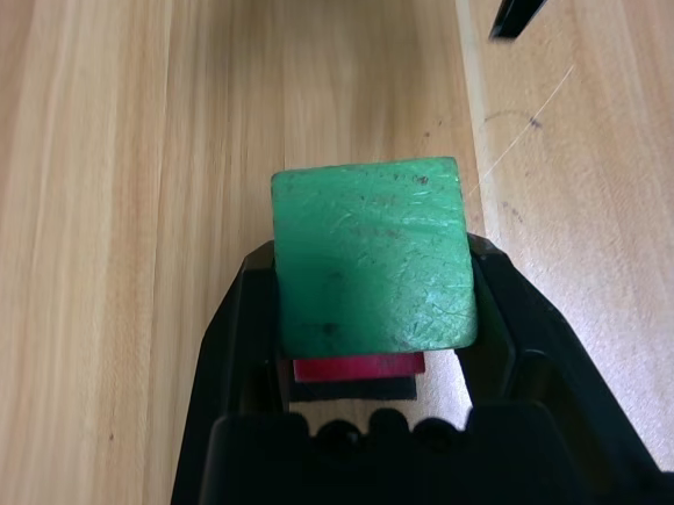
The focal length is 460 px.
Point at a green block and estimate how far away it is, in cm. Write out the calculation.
Pixel: (375, 269)
Opposite edges: (276, 267), (467, 250)
Size in the image = sqrt((467 - 276)^2 + (267 - 250)^2) = 192 px
Real size: about 4.2 cm
Depth = focal length * real size / size in the image = 460 * 4.2 / 192 = 10.1 cm
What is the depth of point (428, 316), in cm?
9.7
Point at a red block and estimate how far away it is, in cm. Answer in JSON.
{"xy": [352, 368], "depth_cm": 10.2}
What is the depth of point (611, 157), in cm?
18.1
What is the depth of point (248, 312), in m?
0.095
